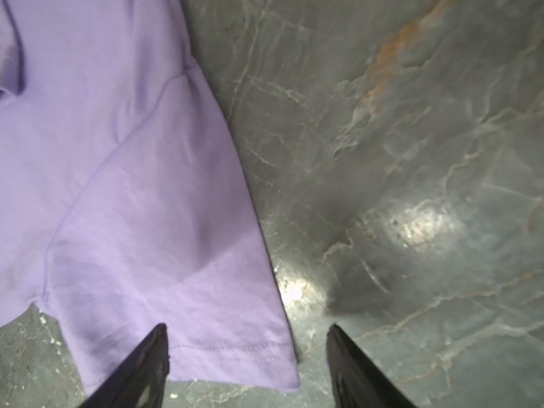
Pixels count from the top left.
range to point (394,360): 0.11 m
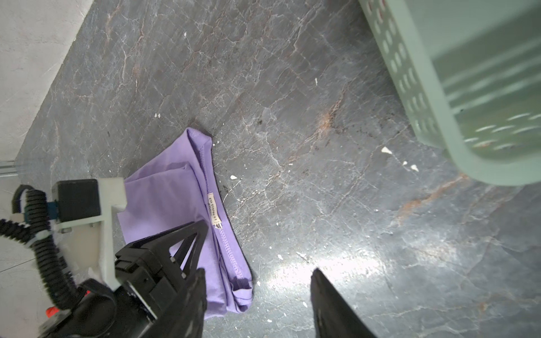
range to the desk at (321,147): 0.19 m
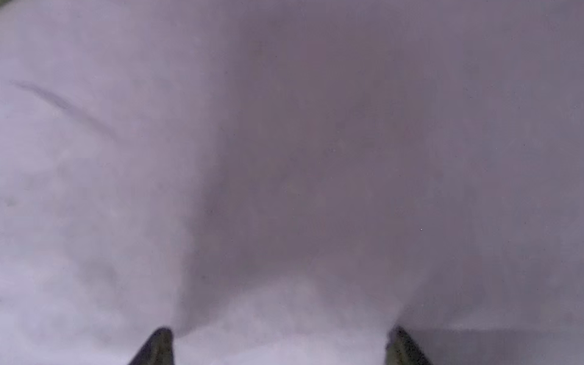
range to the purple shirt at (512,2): 0.07 m
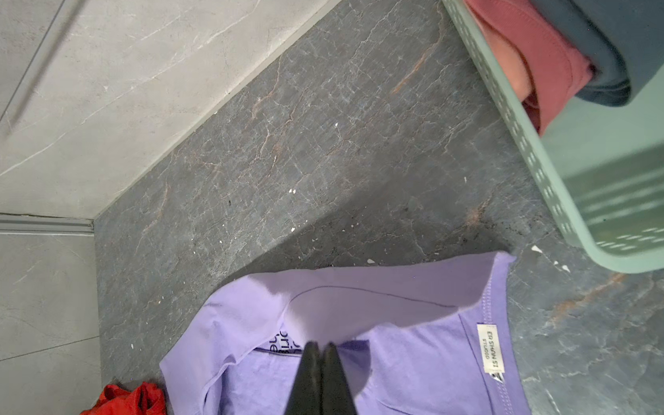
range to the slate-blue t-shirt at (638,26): 0.17 m
